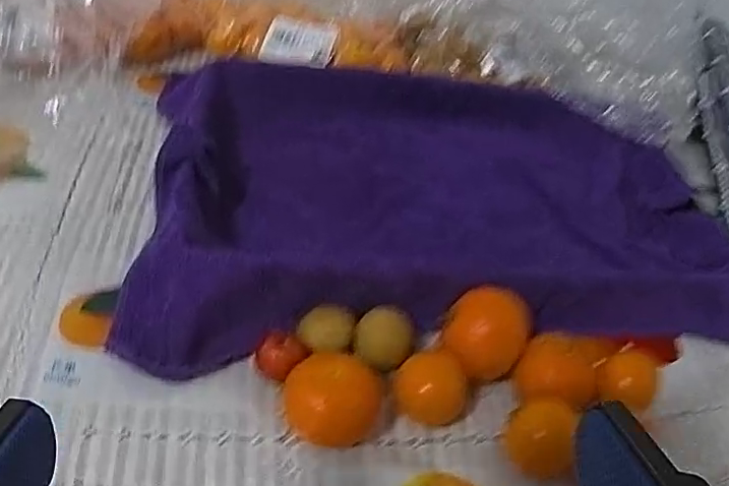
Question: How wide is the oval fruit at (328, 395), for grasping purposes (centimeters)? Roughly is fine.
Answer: Approx. 4cm.

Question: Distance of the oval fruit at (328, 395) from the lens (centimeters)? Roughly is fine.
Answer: Approx. 24cm.

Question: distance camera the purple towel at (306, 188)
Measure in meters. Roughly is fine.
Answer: Approx. 0.37m.

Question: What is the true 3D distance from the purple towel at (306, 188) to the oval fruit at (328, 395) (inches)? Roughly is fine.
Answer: Approx. 6in.

